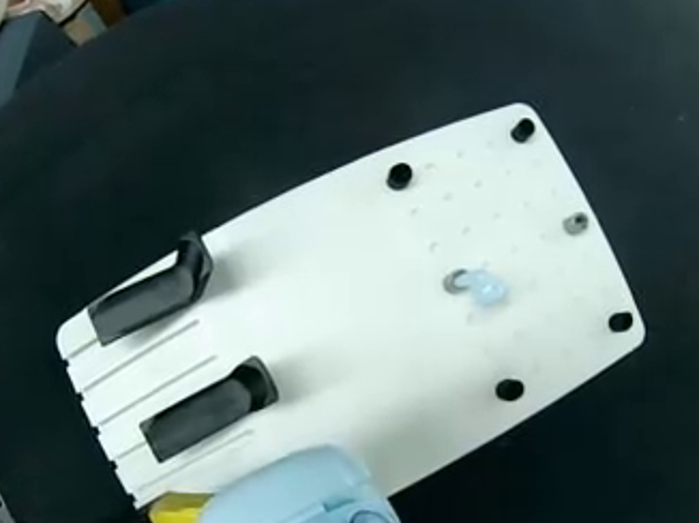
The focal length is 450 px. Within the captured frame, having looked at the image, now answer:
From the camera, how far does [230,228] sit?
22.3cm

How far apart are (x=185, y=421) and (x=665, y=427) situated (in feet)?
0.920

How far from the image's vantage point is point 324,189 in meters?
0.229

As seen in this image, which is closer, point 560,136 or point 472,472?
point 472,472

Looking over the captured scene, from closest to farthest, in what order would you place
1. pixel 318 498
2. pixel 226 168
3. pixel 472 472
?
pixel 318 498 → pixel 472 472 → pixel 226 168

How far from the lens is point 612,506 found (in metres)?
0.211

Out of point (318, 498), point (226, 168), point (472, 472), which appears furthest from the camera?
point (226, 168)

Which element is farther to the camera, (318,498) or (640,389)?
(640,389)

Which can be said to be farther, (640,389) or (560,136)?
(560,136)

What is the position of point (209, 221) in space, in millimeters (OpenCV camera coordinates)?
(-73, -23, 231)

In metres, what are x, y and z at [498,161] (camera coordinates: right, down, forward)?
(0.080, -0.058, 0.239)

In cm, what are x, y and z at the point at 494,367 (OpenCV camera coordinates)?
(7.3, 5.2, 21.5)

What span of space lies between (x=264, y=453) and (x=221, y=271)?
92mm

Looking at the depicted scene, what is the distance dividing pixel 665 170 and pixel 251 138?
268mm

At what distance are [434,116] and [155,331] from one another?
0.622ft

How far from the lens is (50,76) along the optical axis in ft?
0.827

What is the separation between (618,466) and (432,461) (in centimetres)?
12.4

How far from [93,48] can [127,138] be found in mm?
95

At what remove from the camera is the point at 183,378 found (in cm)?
20.7

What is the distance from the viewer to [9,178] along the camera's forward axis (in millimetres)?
235

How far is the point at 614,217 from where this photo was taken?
24.5cm

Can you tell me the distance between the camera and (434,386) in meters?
0.211

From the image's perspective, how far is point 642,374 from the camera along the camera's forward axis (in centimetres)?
22.7
